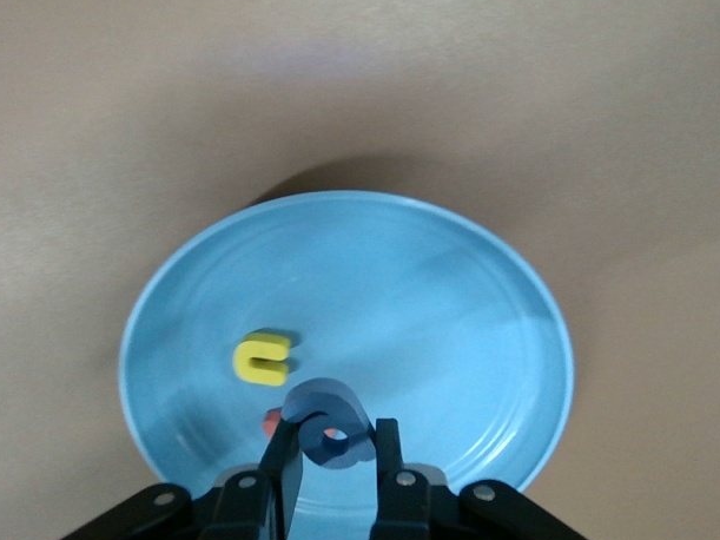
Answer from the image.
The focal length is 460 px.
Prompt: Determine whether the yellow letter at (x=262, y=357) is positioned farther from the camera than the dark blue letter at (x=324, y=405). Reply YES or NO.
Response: YES

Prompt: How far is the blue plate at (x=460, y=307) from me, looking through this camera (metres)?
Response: around 0.204 metres

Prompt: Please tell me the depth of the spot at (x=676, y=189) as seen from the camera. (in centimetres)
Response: around 18.6 centimetres

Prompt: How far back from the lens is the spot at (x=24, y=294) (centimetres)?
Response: around 20.7 centimetres

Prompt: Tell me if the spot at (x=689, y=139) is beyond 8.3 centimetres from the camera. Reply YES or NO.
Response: YES

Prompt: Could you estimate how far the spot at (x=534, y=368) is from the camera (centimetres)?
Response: around 20.7 centimetres

